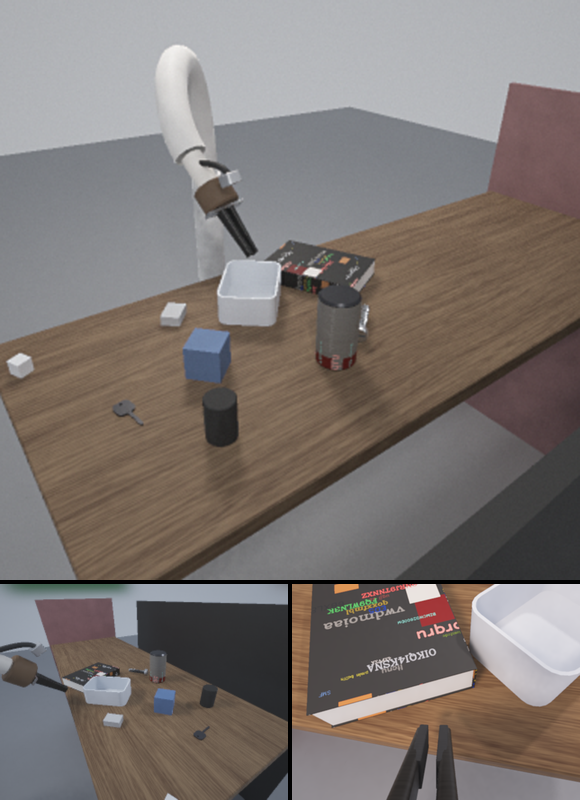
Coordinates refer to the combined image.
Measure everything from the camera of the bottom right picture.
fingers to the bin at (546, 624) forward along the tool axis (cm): 10.5
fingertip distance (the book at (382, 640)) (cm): 10.0
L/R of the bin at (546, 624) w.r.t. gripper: right
